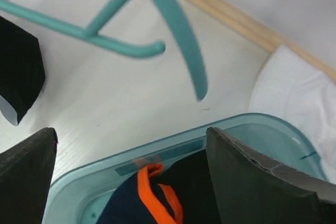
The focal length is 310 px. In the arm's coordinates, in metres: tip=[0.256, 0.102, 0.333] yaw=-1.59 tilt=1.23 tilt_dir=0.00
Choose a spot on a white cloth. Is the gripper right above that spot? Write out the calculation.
White cloth: pixel (310, 112)
Spot straight below the gripper: (143, 181)
Offset right in the picture ≈ 0.247 m
Offset up in the picture ≈ 0.101 m
Picture right, in the arm's axes = (cos(yaw), sin(yaw)) = (cos(-1.59), sin(-1.59)) = (-0.019, -1.000)
Picture up, in the arm's axes = (-sin(yaw), cos(yaw)) = (1.000, -0.019)
Move = offset right · picture right + offset up · picture up = 0.247 · (-0.019, -1.000) + 0.101 · (1.000, -0.019) = (0.096, -0.249) m
Goal = tip + move = (0.256, 0.102) + (0.096, -0.249) = (0.352, -0.147) m
Length of the move = √(0.096² + (-0.249)²) = 0.267 m
Lined up (within 0.02 m)? 0.267 ≥ 0.02, so no
